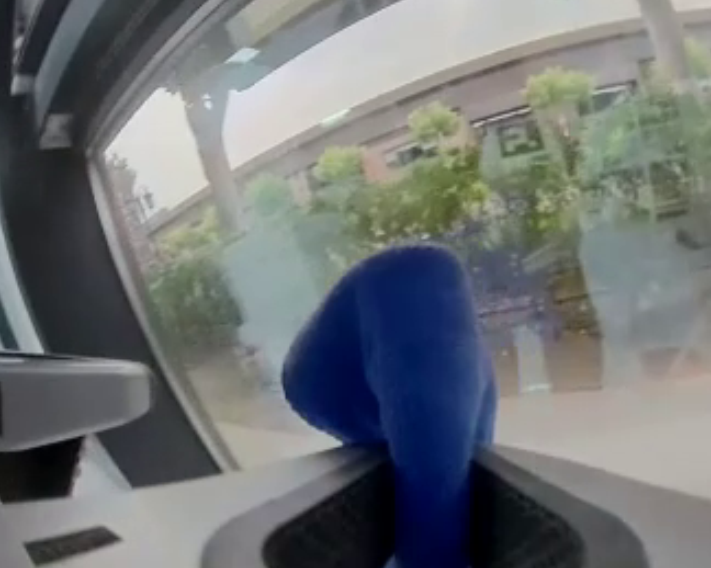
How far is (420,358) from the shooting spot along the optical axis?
0.093m

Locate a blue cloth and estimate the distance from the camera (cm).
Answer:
(391,358), 9.7 cm

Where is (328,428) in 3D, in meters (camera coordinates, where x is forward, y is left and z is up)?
(0.117, 0.011, -0.052)

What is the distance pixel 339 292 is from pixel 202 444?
45.6 cm

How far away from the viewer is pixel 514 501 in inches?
2.58

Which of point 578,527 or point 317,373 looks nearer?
point 578,527

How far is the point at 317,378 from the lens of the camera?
0.374 feet

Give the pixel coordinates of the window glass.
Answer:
(672, 209)

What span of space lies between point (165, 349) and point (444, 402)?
1.474 feet

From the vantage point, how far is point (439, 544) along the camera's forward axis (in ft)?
0.266

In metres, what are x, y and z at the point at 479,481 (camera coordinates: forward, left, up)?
(0.079, -0.032, -0.055)

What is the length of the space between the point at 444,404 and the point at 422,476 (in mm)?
21

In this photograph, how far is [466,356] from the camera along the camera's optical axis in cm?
9.2

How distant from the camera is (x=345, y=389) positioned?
10.9cm

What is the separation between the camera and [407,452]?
87mm

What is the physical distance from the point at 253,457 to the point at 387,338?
0.506 m

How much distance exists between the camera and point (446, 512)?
3.16 inches
